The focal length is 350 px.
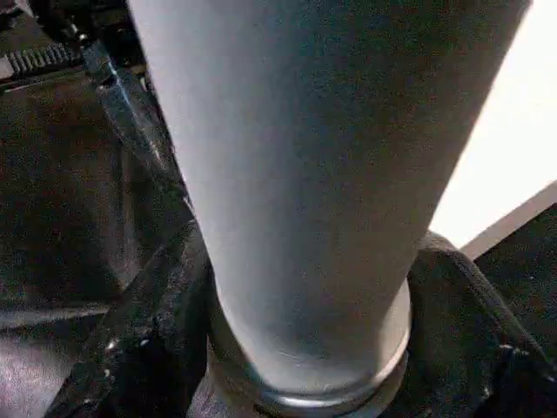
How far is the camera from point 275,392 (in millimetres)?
81

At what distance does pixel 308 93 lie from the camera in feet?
0.114

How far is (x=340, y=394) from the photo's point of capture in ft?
0.262

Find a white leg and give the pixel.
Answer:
[296, 174]
